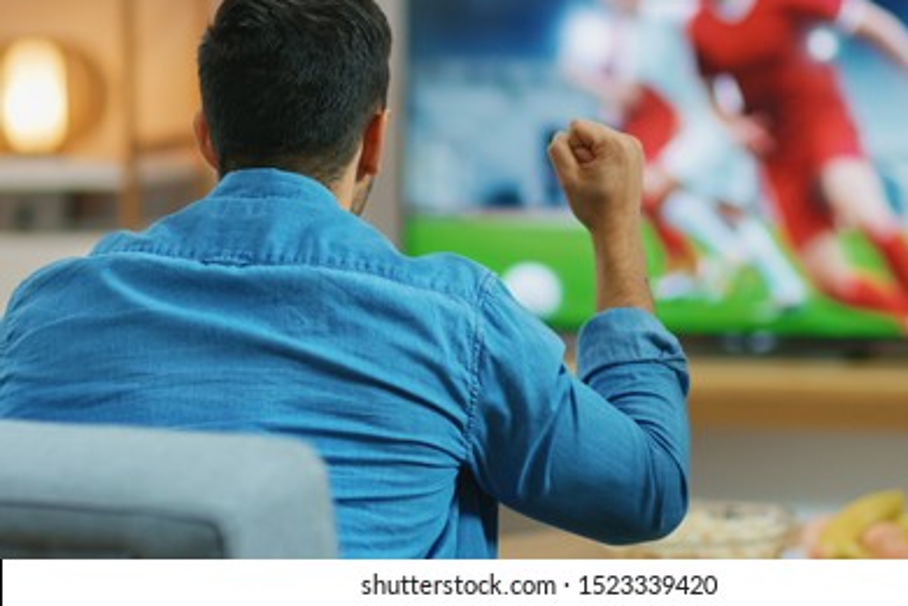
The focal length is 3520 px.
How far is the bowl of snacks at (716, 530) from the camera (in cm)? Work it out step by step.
Opposite edges: (613, 548), (786, 548)
Actual span: about 18.5 cm
Span in pixels = 786 - 613 = 173 px
Distance = focal length * actual span / span in pixels = 3520 * 18.5 / 173 = 376.4 cm
